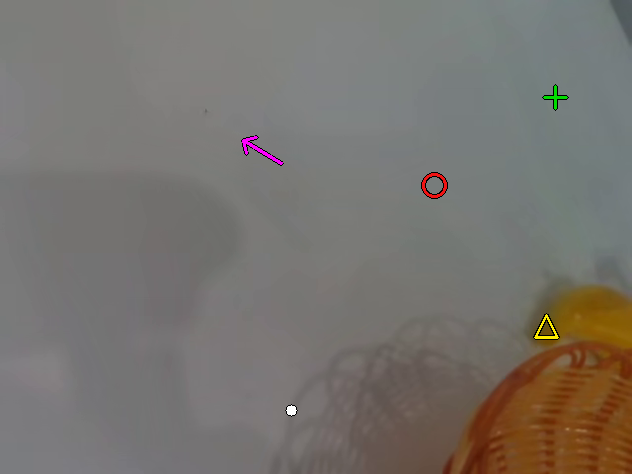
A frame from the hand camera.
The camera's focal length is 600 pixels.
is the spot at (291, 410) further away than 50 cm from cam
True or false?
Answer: False
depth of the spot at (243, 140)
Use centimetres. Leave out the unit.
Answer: 25.7
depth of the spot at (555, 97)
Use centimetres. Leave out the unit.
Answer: 51.1
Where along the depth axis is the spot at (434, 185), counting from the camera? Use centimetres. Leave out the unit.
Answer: 34.0
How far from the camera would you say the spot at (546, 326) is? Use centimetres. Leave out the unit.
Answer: 35.5
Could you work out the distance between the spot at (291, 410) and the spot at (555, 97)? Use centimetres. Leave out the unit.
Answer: 40.4
